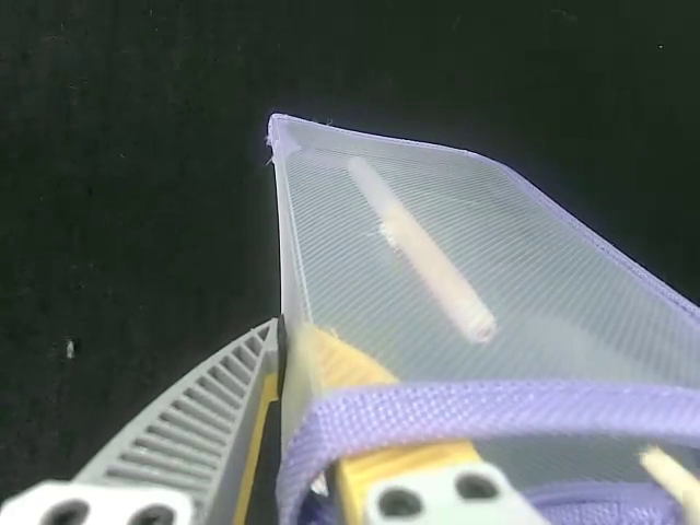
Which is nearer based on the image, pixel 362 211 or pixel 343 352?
pixel 343 352

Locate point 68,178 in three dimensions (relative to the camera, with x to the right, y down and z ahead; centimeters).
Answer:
(-13.9, -4.0, 25.8)

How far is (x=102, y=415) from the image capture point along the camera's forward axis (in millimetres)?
249

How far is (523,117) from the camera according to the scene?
0.945ft

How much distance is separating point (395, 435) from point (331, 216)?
0.542ft

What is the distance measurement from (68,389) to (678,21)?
409 millimetres

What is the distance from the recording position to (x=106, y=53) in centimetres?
26.5

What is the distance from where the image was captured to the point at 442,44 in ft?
0.940

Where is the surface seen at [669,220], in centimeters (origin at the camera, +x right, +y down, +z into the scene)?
(19.4, -2.1, 29.2)

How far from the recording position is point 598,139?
292 mm

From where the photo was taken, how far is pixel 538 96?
29.0cm

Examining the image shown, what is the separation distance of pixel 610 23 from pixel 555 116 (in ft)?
0.233

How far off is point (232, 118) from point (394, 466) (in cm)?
22.8

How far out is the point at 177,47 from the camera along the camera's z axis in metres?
0.270

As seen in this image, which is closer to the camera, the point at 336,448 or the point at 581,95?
the point at 336,448

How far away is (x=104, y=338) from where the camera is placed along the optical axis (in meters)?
0.253

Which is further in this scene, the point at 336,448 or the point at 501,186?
the point at 501,186

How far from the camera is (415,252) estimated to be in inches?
9.28

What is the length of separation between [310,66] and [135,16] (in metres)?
0.097

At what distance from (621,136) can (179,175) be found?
25.4 cm

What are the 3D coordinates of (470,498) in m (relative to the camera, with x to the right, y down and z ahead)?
(0.020, 0.036, 0.075)
